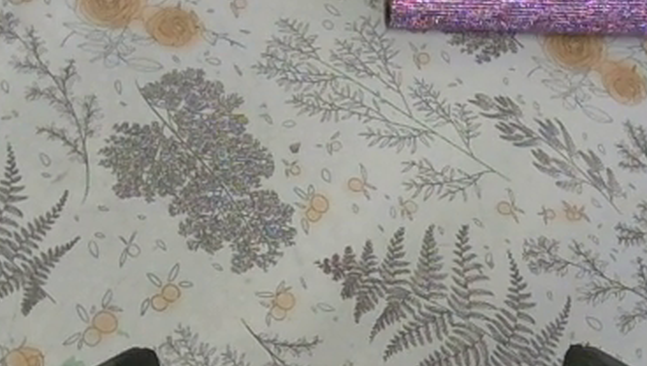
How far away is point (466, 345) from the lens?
0.407 meters

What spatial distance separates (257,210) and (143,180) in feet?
0.214

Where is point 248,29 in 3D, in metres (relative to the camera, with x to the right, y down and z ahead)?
(-0.044, -0.092, 0.476)

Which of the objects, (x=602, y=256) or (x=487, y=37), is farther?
(x=487, y=37)

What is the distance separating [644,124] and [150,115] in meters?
0.300

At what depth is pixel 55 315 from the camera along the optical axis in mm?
397

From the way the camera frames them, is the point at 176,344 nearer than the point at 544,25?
Yes

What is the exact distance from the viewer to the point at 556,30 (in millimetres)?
473

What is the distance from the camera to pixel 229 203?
0.430 meters

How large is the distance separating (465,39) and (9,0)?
27.4 cm

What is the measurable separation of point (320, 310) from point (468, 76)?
17.5 cm

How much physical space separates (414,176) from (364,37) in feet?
0.315

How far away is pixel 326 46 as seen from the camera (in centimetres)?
47.6

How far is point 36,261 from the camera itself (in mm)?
408

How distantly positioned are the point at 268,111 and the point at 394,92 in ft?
0.254

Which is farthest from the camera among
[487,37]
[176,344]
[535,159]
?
[487,37]

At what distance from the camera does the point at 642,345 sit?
0.414 metres

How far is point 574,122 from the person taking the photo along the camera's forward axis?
46.9 cm

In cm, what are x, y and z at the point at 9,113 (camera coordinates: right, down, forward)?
(-17.5, -3.8, 44.1)

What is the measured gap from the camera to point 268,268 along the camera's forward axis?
0.416 m

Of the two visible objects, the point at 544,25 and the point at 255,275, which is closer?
the point at 255,275

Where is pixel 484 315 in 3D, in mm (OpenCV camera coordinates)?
(90, 74, 414)

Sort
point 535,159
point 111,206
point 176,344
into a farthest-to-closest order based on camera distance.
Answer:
point 535,159 > point 111,206 > point 176,344
